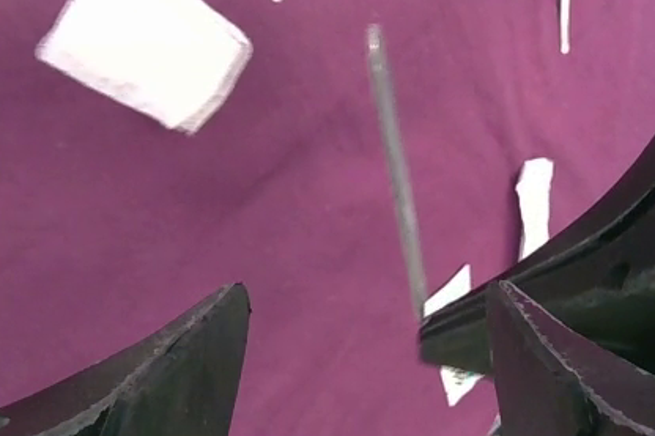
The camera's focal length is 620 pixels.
Q: Which way should the cloth at pixel (57, 225) be pushed to move it toward the nearest side edge of the photo, right or left?
A: left
Q: Suppose the cloth at pixel (57, 225) gets nudged to the left in the picture; would it end up more centred?
A: no
